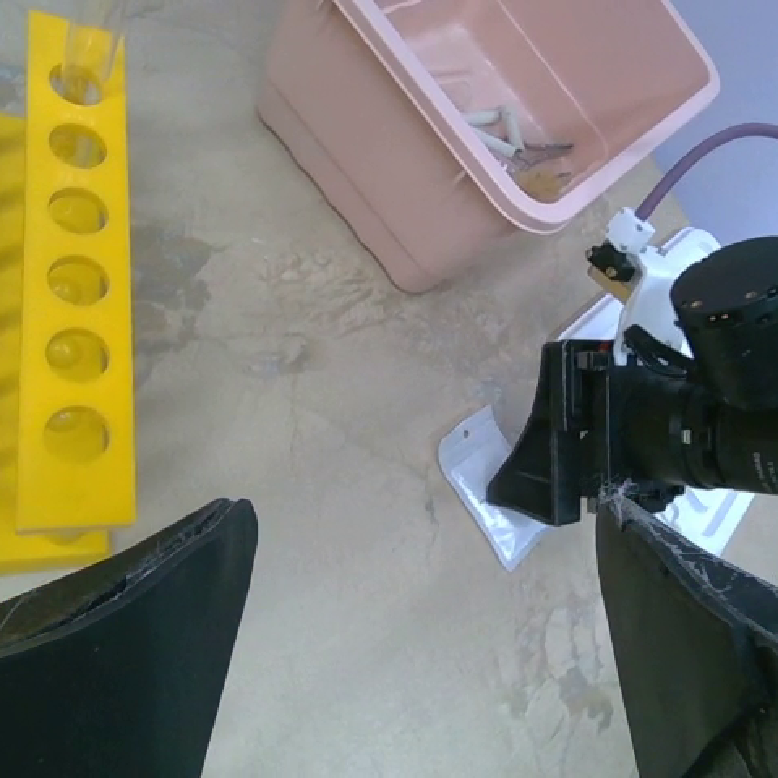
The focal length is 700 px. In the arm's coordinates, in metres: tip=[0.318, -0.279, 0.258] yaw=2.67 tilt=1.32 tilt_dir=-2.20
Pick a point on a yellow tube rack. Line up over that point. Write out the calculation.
Yellow tube rack: pixel (21, 457)
Spot straight below the gripper: (179, 631)
Offset right in the picture ≈ -0.080 m
Offset up in the picture ≈ 0.043 m
Picture right, in the arm's axes = (cos(yaw), sin(yaw)) = (cos(2.67), sin(2.67)) = (-0.891, 0.454)
Picture up, in the arm's axes = (-sin(yaw), cos(yaw)) = (-0.454, -0.891)
Move = offset right × picture right + offset up × picture up = -0.080 × (-0.891, 0.454) + 0.043 × (-0.454, -0.891) = (0.052, -0.075) m
Target = tip + move = (0.318, -0.279) + (0.052, -0.075) = (0.370, -0.354) m
Length of the move = √(0.052² + (-0.075)²) = 0.091 m
Lined up before moving (within 0.02 m)? 0.091 ≥ 0.02, so no
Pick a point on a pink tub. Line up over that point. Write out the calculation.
Pink tub: pixel (384, 65)
Spot straight below the gripper: (179, 631)
Offset right in the picture ≈ 0.025 m
Offset up in the picture ≈ 0.253 m
Picture right, in the arm's axes = (cos(yaw), sin(yaw)) = (cos(2.67), sin(2.67)) = (-0.891, 0.454)
Picture up, in the arm's axes = (-sin(yaw), cos(yaw)) = (-0.454, -0.891)
Move = offset right × picture right + offset up × picture up = 0.025 × (-0.891, 0.454) + 0.253 × (-0.454, -0.891) = (-0.137, -0.214) m
Target = tip + move = (0.318, -0.279) + (-0.137, -0.214) = (0.181, -0.493) m
Length of the move = √((-0.137)² + (-0.214)²) = 0.254 m
Lined up before moving (within 0.02 m)? 0.254 ≥ 0.02, so no
